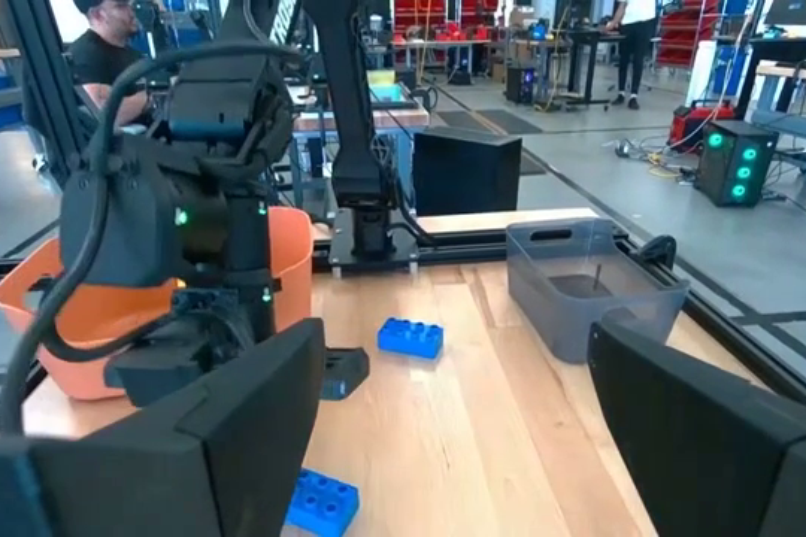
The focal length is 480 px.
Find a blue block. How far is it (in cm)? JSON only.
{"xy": [412, 337], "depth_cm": 50.4}
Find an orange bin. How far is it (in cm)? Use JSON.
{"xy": [106, 311], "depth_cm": 54.4}
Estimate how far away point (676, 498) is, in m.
0.077
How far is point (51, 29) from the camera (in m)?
0.526
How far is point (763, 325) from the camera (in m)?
1.939
